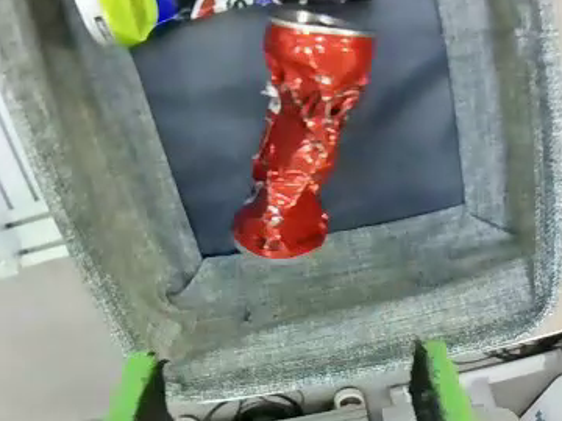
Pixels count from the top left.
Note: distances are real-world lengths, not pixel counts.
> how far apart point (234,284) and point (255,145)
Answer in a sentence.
The estimated distance from point (255,145) to point (234,284) is 8.3 centimeters.
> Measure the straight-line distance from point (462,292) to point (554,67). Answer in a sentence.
As the crow flies, point (462,292) to point (554,67) is 13.0 centimeters.
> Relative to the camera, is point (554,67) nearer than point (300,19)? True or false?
true
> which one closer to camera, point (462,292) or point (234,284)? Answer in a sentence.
Checking point (462,292) against point (234,284), the one with less depth is point (462,292).
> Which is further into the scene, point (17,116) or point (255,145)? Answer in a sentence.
Of the pair point (17,116) and point (255,145), the one farther out is point (255,145).
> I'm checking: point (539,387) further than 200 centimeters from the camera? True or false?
false
